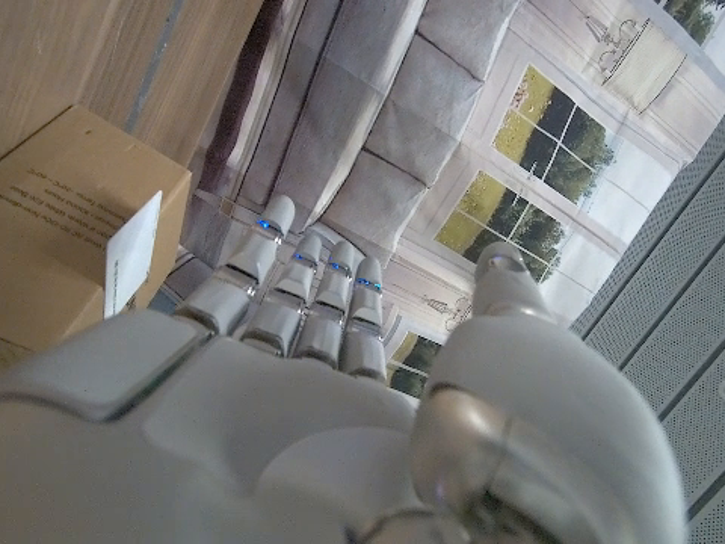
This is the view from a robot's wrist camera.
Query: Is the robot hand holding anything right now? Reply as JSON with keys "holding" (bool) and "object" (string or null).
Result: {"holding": false, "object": null}
Query: depth from camera for the spot at pixel column 85, row 299
(Unit: cm) Format: JSON
Result: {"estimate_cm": 19.1}
Query: Any idea how far the spot at pixel column 521, row 180 is from the spot at pixel column 461, row 197? (Unit: cm) Format: JSON
Result: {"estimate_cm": 11.9}
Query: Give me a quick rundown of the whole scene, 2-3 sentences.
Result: A light grey robotic hand with small blue lights on its fingers reaches in from the bottom of a tilted view. A cardboard box with a white piece on it sits to the left near a wood-look surface. Behind the hand is a printed-looking backdrop of a room with a sofa and windows, with grey perforated panels on the right.
Query: Estimate the camera's range to the card at column 133, row 253. (Unit: cm) Format: JSON
Result: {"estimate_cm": 21.6}
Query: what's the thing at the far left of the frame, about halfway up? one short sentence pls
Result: It's a brown cardboard box with printed text on it.
